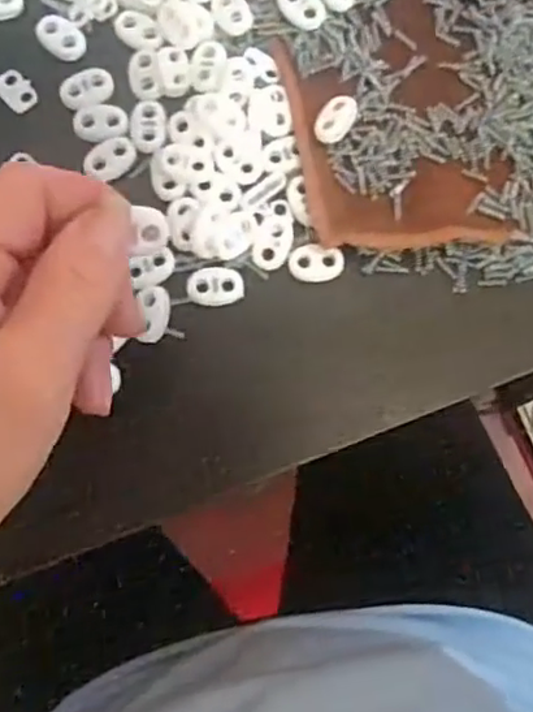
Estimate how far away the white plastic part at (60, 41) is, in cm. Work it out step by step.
Endpoints: (39, 20), (84, 55)
Real span ≈ 2.4 cm
Span in pixels = √((84 - 39)² + (55 - 20)²) = 57 px
Focal length ≈ 740 px
Distance from the camera = focal length · real span / span in pixels = 740 · 2.4 / 57 = 31.2 cm
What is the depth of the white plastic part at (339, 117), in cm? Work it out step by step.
Endpoints: (351, 97), (320, 142)
Real span ≈ 2.3 cm
Span in pixels = √((351 - 320)² + (142 - 97)²) = 55 px
Distance from the camera = focal length · real span / span in pixels = 740 · 2.3 / 55 = 30.9 cm
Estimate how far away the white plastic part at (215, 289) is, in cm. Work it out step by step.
Endpoints: (185, 286), (244, 286)
Real span ≈ 2.4 cm
Span in pixels = 244 - 185 = 59 px
Distance from the camera = focal length · real span / span in pixels = 740 · 2.4 / 59 = 30.1 cm
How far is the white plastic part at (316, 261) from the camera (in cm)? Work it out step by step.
Endpoints: (287, 263), (345, 263)
Real span ≈ 2.4 cm
Span in pixels = 345 - 287 = 58 px
Distance from the camera = focal length · real span / span in pixels = 740 · 2.4 / 58 = 30.6 cm
